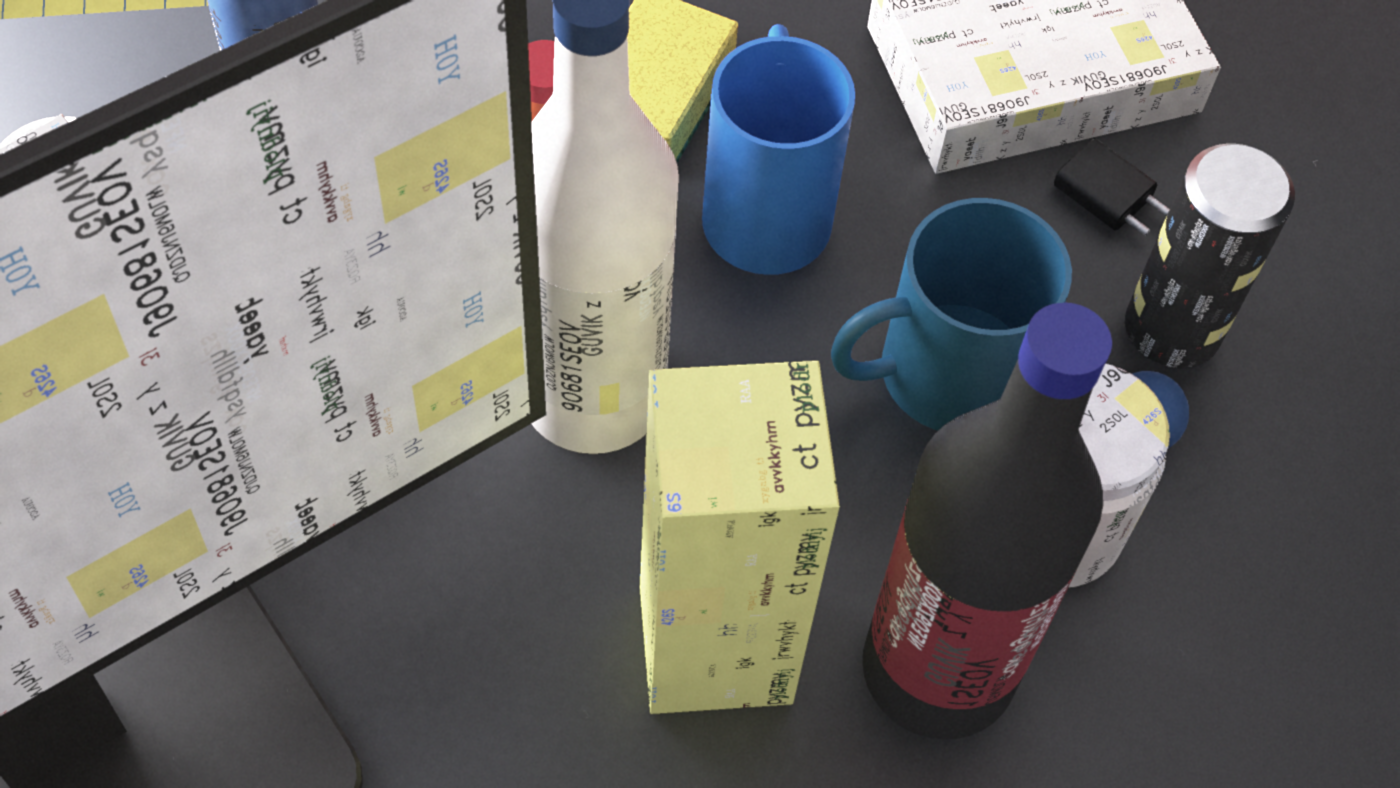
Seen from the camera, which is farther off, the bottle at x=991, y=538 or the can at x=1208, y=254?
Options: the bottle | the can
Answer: the can
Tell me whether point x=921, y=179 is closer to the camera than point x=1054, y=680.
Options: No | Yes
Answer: No
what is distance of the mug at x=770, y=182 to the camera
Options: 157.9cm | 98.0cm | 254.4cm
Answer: 98.0cm
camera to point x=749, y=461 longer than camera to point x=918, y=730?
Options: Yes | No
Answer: No
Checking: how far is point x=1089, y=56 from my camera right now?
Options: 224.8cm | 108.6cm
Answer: 108.6cm
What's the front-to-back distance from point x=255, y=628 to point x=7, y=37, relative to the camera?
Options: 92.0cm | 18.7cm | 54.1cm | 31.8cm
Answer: 18.7cm
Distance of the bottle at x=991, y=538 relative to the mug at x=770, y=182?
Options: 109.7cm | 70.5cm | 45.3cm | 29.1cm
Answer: 29.1cm
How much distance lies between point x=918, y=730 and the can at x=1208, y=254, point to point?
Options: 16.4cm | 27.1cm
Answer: 27.1cm
